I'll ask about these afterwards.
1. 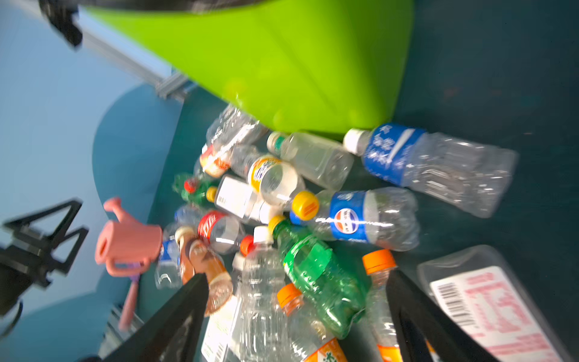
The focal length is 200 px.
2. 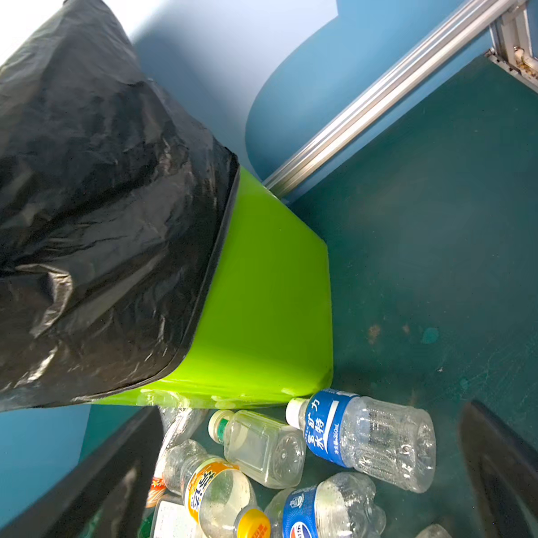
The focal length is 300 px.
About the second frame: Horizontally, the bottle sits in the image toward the right.
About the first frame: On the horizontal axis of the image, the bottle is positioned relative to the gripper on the right.
